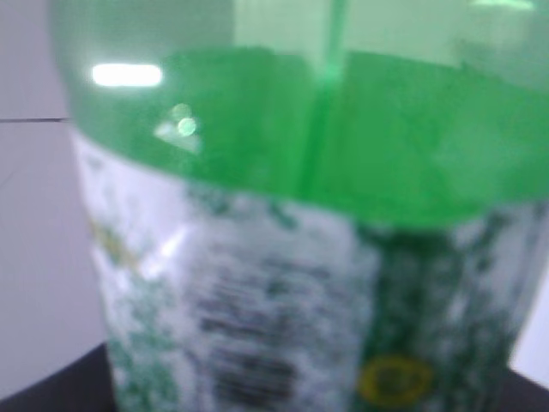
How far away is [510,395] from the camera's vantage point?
0.066 m

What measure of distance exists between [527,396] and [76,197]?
43.1 centimetres

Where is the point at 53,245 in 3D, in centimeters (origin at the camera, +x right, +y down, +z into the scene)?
(-23.0, 5.2, 43.5)

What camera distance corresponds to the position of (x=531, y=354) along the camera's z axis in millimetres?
180

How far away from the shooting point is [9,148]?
1.303 ft

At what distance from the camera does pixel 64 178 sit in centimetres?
41.5

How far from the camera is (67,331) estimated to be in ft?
1.532

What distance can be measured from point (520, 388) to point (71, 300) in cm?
47.6

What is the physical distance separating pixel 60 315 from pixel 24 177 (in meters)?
0.157

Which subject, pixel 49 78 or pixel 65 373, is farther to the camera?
pixel 49 78

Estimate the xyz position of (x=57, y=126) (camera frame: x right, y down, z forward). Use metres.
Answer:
(-0.206, -0.063, 0.397)

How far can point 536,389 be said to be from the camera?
6.8 centimetres

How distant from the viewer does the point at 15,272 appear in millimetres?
437

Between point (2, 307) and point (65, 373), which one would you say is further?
point (2, 307)

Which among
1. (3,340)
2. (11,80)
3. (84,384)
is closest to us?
(84,384)

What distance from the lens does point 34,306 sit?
453mm

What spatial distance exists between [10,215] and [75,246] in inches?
2.63

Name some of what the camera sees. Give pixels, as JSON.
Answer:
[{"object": "bottle", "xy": [283, 249]}]
